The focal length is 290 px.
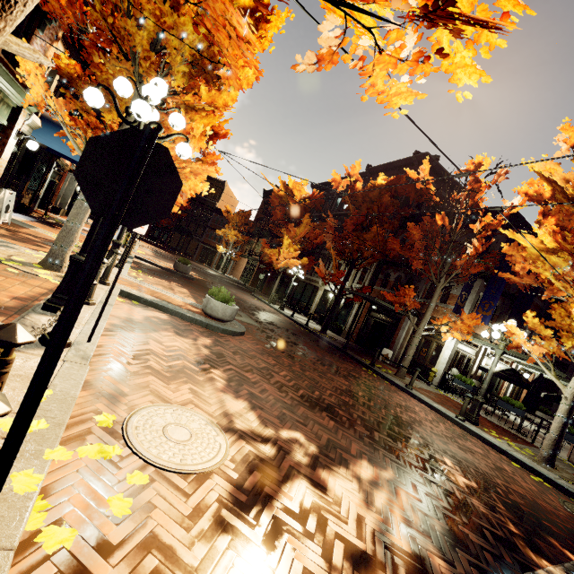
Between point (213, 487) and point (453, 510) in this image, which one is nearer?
point (213, 487)

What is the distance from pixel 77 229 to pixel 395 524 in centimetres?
741

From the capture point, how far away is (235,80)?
6.49 ft

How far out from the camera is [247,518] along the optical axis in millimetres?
2229

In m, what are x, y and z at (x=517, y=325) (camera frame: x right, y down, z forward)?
(12.25, 2.02, 15.22)

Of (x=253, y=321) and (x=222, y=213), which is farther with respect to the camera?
(x=222, y=213)

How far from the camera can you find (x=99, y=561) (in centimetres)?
155

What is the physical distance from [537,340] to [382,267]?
12.3 meters

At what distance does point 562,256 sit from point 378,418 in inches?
269

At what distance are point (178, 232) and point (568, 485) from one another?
155ft

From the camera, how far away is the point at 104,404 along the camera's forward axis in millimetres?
2834

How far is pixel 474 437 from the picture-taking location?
8.32 metres

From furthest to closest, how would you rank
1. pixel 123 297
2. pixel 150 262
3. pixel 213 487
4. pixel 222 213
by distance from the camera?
1. pixel 222 213
2. pixel 150 262
3. pixel 123 297
4. pixel 213 487

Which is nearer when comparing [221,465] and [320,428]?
[221,465]

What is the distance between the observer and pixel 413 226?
12219 millimetres

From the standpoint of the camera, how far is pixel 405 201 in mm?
20625

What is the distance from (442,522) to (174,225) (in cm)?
5291

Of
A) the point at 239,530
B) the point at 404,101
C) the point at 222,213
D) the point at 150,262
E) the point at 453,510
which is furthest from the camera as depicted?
the point at 222,213

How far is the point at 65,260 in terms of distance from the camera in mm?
6137

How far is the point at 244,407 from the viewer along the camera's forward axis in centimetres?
402

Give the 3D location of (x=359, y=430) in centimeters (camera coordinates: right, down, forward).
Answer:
(126, 251, 500)

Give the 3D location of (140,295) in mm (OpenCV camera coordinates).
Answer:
(-3662, 213, 7168)

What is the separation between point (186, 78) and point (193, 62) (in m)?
0.34
